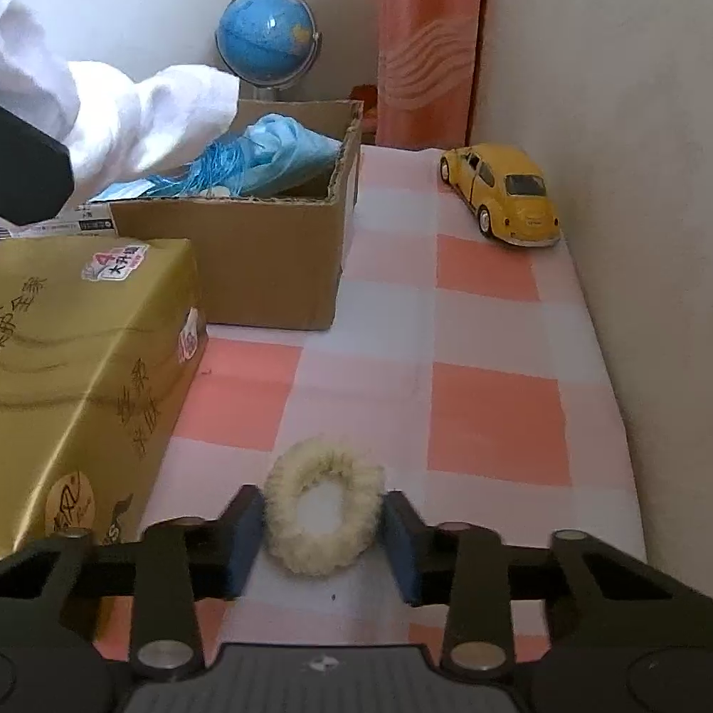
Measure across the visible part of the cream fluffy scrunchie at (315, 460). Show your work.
True span ≈ 4.0 cm
Edge pixels: (312, 574), (330, 441)
Span in the image = √((330 - 312)² + (574 - 441)²) = 134 px
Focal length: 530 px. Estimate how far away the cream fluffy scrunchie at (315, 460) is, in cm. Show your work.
Depth = focal length · true span / span in the image = 530 · 4.0 / 134 = 15.8 cm
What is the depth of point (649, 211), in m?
0.19
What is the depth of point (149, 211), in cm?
19.4
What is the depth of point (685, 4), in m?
0.14
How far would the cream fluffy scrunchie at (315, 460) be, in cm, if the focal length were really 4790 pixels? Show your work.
Depth = focal length · true span / span in the image = 4790 · 4.0 / 134 = 143.0 cm
